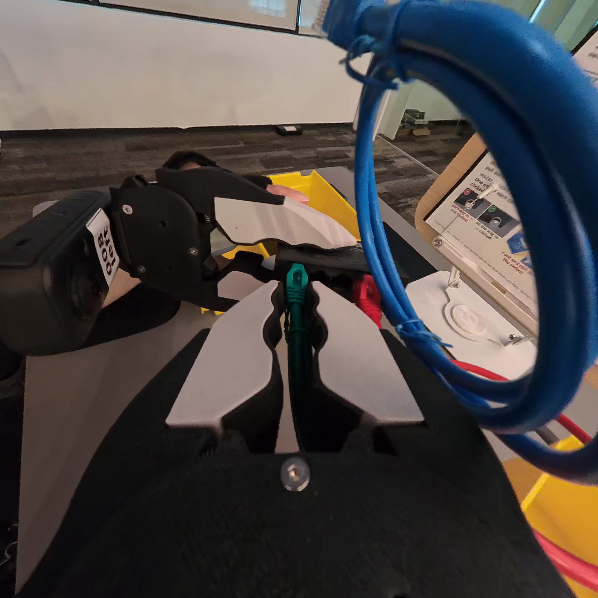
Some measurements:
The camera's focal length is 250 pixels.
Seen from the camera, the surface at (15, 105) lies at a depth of 1.785 metres.
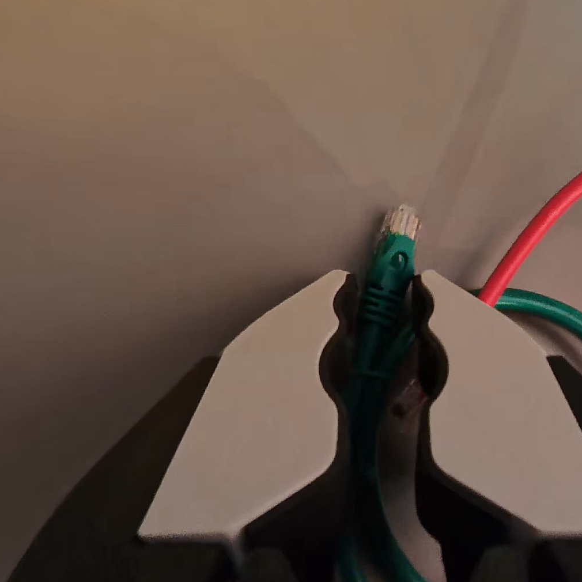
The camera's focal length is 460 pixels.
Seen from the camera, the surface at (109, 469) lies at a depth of 0.079 metres.
